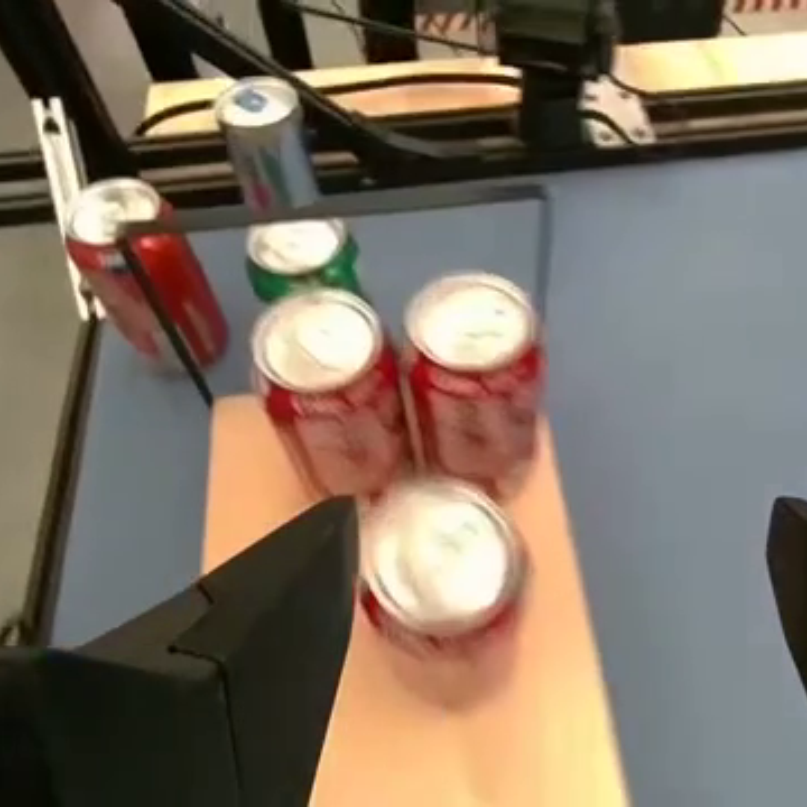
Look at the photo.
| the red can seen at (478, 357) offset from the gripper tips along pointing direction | 20.1cm |
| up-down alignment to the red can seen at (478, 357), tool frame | 3.3cm down |
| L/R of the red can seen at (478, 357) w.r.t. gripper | left |
